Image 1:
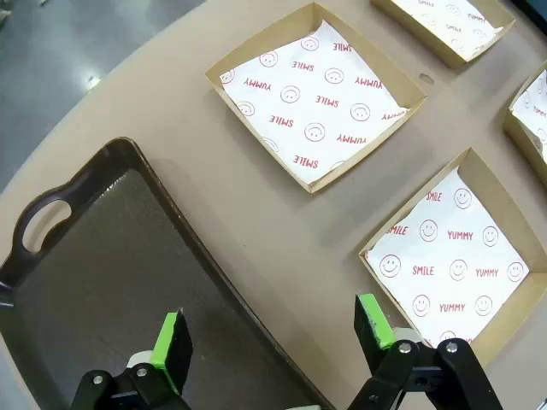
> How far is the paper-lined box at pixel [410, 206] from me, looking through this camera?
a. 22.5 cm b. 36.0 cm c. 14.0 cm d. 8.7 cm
a
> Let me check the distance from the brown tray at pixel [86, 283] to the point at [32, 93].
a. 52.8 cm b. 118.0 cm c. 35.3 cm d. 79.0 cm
b
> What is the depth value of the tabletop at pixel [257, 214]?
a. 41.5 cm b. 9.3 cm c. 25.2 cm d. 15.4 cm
c
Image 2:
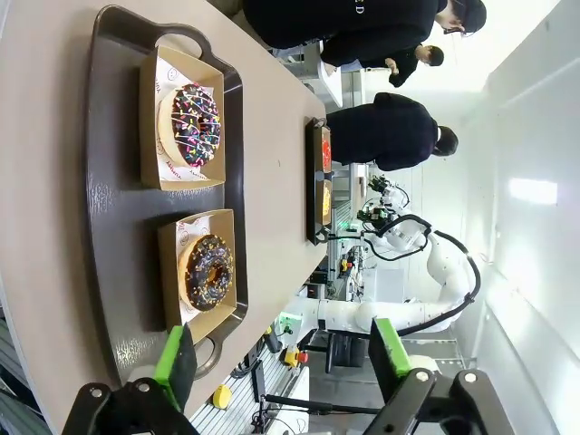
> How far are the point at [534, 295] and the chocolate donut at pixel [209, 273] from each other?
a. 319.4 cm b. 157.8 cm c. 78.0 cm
a
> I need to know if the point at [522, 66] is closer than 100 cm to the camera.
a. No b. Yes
a
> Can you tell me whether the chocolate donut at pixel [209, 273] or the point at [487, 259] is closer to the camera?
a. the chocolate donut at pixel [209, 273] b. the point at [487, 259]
a
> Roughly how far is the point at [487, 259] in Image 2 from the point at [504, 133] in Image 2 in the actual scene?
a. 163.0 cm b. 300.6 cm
a
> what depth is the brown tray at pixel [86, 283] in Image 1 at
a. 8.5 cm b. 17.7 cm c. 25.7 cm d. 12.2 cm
c
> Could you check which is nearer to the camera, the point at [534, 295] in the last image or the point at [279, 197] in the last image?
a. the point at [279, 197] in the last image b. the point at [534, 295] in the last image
a
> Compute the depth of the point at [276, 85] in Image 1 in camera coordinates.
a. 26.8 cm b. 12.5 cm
a
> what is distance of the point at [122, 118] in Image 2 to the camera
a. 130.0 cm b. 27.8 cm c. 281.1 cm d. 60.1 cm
b
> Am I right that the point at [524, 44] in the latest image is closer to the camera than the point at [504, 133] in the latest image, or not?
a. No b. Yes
b
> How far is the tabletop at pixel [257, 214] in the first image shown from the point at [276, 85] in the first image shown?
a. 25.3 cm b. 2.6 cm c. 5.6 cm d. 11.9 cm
d
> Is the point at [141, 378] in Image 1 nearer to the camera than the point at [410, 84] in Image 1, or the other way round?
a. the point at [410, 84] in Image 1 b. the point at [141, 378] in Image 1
b
